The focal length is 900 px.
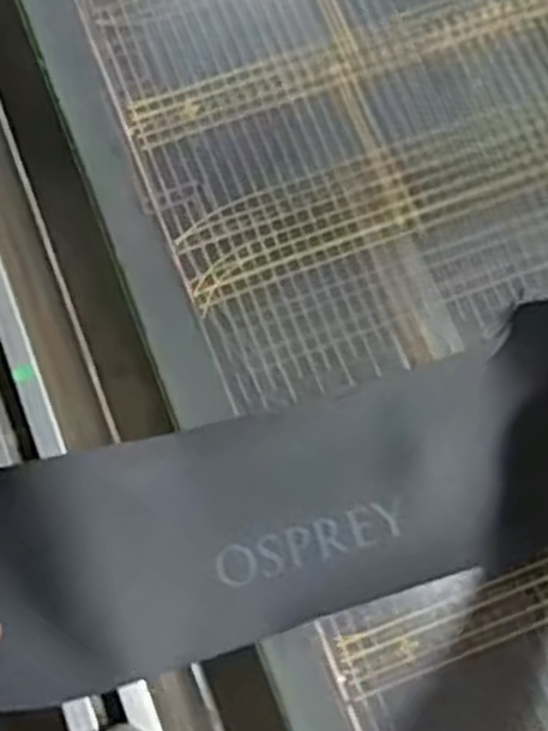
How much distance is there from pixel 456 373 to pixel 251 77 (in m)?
0.27

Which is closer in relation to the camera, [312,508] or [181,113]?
[312,508]

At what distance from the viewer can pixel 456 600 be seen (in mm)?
580

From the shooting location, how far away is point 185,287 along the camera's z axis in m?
0.62

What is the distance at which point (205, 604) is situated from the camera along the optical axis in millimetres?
558

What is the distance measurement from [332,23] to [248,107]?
0.10 meters

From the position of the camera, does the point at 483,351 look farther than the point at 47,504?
Yes

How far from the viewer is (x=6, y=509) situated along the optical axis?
0.54 metres

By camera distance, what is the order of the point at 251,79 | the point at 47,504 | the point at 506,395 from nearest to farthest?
the point at 47,504 → the point at 506,395 → the point at 251,79

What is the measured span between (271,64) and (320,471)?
0.31 metres

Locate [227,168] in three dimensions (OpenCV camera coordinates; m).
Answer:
(-0.034, -0.142, 0.644)

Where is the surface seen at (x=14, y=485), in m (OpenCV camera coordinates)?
(-0.159, 0.073, 0.542)

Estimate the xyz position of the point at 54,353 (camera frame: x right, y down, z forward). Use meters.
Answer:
(-0.156, -0.009, 0.627)

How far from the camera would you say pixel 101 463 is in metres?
0.56

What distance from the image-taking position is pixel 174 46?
0.66 metres

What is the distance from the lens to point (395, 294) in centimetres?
62.8

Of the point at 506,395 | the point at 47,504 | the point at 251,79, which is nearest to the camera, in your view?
the point at 47,504

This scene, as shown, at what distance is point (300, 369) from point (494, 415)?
132 millimetres

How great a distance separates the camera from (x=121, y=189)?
0.63 m

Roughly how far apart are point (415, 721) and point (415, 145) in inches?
15.47

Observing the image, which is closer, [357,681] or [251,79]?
[357,681]

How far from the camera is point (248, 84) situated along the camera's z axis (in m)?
0.66
